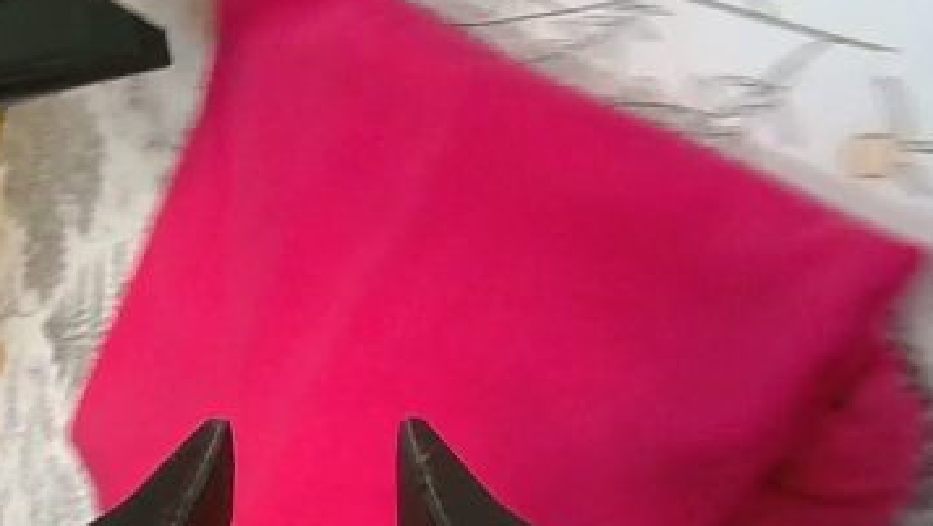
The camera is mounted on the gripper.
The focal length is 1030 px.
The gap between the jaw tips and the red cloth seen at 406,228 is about 0.103 metres.
